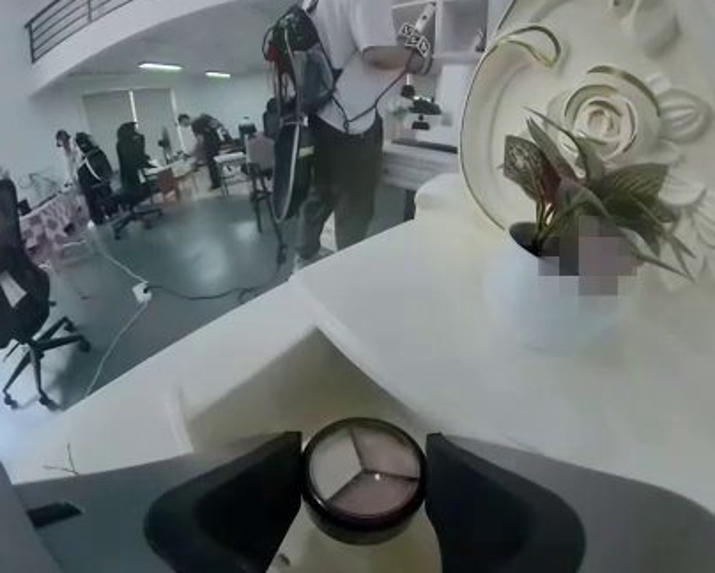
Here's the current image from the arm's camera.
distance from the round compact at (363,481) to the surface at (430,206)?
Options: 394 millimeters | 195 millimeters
195 millimeters
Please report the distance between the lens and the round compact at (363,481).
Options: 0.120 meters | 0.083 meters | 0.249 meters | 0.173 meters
0.083 meters
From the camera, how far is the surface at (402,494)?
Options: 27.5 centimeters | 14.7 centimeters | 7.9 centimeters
7.9 centimeters
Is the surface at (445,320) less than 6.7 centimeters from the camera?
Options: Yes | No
No
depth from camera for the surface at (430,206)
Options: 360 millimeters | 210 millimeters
210 millimeters
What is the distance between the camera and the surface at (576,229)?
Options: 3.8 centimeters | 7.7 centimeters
7.7 centimeters
